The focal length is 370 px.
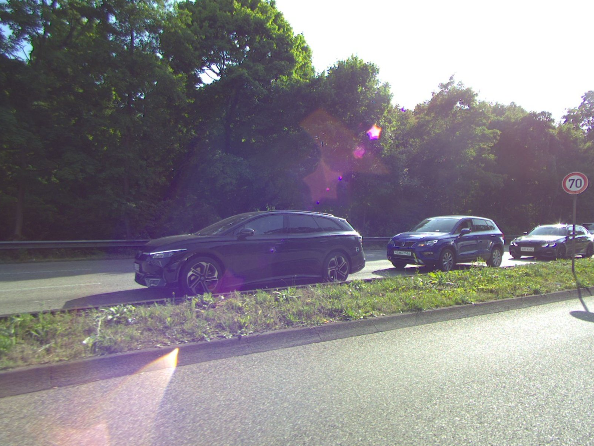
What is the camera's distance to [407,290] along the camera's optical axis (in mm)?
6834

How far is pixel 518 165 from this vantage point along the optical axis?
134 feet

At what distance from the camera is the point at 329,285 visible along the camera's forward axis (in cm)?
660

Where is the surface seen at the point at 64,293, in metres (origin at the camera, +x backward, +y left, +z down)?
(-6.63, 4.24, 1.23)

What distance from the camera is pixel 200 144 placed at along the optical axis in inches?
892

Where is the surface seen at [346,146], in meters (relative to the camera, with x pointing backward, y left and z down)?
(-23.09, -3.08, -4.59)

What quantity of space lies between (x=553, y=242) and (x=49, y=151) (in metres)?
23.3

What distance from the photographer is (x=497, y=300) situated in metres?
7.12

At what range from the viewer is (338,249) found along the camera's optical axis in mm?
8183

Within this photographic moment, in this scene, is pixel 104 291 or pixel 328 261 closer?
pixel 104 291

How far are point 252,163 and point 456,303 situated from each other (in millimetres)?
17822

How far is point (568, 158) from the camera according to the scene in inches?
1666

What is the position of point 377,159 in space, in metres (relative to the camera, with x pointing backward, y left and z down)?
(-24.83, -5.47, -4.13)

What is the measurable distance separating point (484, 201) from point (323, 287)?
45185 millimetres

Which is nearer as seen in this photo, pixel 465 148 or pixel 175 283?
pixel 175 283

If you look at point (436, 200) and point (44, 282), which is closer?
point (44, 282)

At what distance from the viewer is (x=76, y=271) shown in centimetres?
987

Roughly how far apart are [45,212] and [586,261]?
105ft

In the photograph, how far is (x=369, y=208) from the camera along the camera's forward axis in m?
27.6

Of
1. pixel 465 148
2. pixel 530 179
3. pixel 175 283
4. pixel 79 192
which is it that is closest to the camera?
pixel 175 283

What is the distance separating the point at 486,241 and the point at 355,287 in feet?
21.9

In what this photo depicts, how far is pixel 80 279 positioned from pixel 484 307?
841 centimetres

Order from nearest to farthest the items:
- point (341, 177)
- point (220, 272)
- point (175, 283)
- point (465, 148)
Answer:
point (175, 283)
point (220, 272)
point (341, 177)
point (465, 148)
